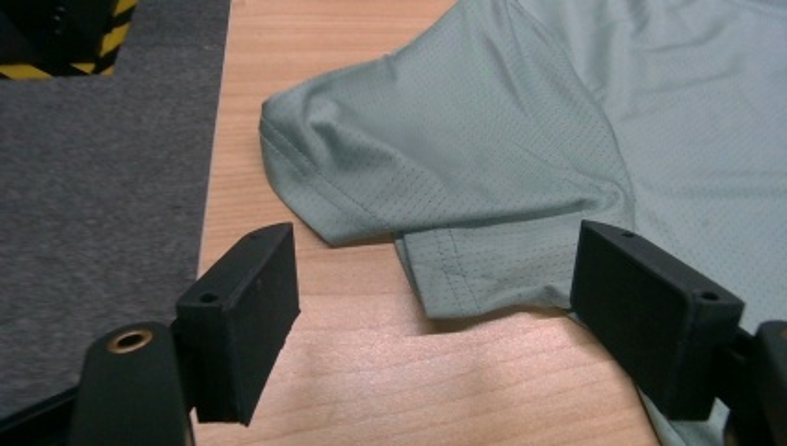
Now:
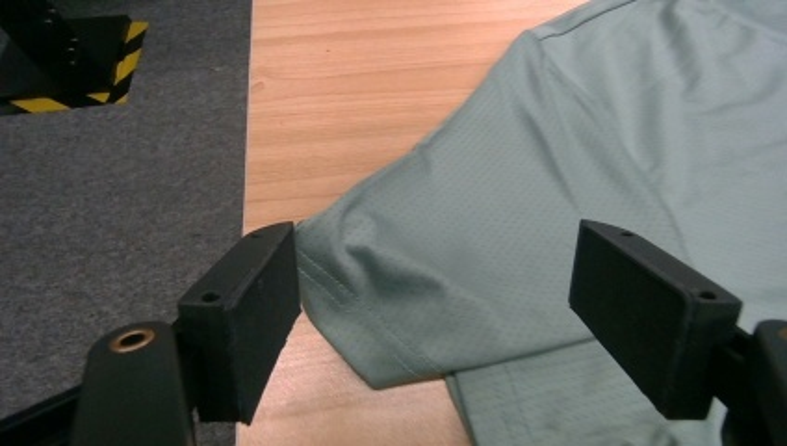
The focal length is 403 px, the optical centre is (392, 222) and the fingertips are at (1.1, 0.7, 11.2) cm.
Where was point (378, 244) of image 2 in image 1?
[339, 121]
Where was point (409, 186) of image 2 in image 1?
[374, 87]
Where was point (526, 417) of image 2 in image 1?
[464, 269]
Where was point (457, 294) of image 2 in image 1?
[408, 164]
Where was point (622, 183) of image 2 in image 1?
[569, 98]
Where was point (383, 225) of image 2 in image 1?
[346, 110]
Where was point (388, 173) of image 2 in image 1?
[355, 72]
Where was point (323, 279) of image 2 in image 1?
[288, 151]
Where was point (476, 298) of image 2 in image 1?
[425, 169]
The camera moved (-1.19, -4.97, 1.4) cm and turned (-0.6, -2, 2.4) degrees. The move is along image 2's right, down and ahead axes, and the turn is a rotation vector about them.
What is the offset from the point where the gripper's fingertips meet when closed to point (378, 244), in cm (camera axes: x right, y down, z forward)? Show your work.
In image 1: (339, 121)
Lens distortion: small
Corrected for the turn = (339, 121) rotated by (0.6, 2, -2.4) degrees = (349, 119)
Shift in y = 119 - 244 = -125 px
Pixels from centre = 119 - 222 = -103 px
Depth = (focal length * move down - pixels from centre * move ahead) / shift = (403 * (-4.97) - (-103) * 1.4) / (-125) = (-2002.91 - (-144.2)) / (-125) = -1858.71 / (-125) = 14.9 cm
Right of the camera = (x - centre x) * depth / focal length = (378 - 392) * 14.9 / 403 = -0.5 cm
Down from the camera = (y - centre y) * depth / focal length = (244 - 222) * 14.9 / 403 = 0.8 cm
Offset = (right, down, depth) - fingertips = (-0.5, 0.8, 14.9) - (1.1, 0.7, 11.2) = (-1.6, 0.1, 3.7) cm
Is that point where the fingertips would close? no
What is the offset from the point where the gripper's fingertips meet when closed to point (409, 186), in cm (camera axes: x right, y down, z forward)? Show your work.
In image 1: (374, 87)
Lens distortion: small
Corrected for the turn = (374, 87) rotated by (0.6, 2, -2.4) degrees = (382, 83)
Shift in y = 83 - 186 = -103 px
Pixels from centre = 83 - 222 = -139 px
Depth = (focal length * move down - pixels from centre * move ahead) / shift = (403 * (-4.97) - (-139) * 1.4) / (-103) = (-2002.91 - (-194.6)) / (-103) = -1808.31 / (-103) = 17.6 cm
Right of the camera = (x - centre x) * depth / focal length = (409 - 392) * 17.6 / 403 = 0.7 cm
Down from the camera = (y - centre y) * depth / focal length = (186 - 222) * 17.6 / 403 = -1.6 cm
Offset = (right, down, depth) - fingertips = (0.7, -1.6, 17.6) - (1.1, 0.7, 11.2) = (-0.4, -2.3, 6.4) cm
Is that point where the fingertips would close? no
